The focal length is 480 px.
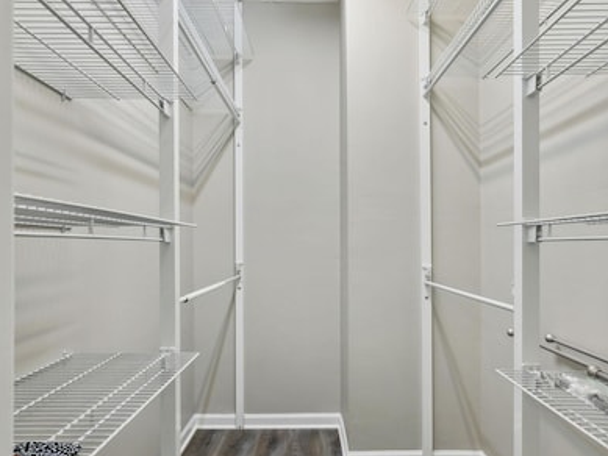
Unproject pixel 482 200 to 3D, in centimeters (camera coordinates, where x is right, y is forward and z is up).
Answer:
(88, 227, 13)

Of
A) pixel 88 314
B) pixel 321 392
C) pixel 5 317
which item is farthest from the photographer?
pixel 321 392

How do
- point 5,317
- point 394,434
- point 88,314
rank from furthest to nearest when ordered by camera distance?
point 394,434 > point 88,314 > point 5,317

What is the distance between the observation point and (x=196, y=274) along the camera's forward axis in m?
2.91

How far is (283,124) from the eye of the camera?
2.90 m

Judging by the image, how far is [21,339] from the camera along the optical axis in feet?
4.06

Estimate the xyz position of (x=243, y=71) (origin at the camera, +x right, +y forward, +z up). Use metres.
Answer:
(-0.35, 2.91, 0.93)

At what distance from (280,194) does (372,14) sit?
1122 millimetres

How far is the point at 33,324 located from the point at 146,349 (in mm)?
802

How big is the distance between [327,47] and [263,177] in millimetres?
867

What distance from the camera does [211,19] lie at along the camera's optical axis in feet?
8.06

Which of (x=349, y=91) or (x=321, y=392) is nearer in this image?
(x=349, y=91)

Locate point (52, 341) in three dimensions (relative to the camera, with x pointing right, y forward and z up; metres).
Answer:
(-0.67, 1.38, -0.31)

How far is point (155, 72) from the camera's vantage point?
141 centimetres

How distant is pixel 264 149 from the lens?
9.53ft

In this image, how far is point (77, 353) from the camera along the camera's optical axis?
1512 mm

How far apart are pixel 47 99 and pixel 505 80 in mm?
1697

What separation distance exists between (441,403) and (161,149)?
5.67 feet

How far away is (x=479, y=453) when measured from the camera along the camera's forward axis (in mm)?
2231

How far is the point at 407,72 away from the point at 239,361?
6.02ft

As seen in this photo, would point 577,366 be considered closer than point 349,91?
Yes

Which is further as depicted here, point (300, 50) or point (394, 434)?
point (300, 50)

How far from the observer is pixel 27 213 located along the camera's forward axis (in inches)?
36.5
